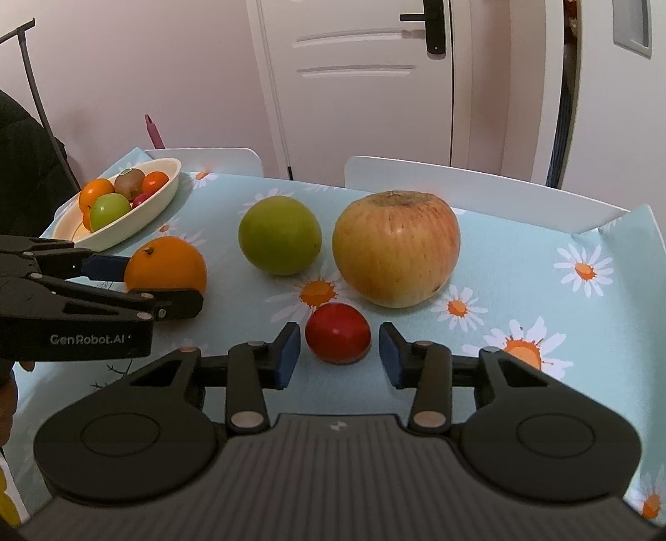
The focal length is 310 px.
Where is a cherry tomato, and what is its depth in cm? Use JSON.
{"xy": [156, 179], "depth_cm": 32.7}
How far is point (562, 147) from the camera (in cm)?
23.8
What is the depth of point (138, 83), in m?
0.728
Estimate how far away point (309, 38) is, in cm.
100.1
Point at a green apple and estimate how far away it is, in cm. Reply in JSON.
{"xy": [278, 232], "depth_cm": 19.1}
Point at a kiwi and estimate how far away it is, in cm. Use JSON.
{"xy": [128, 183], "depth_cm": 33.8}
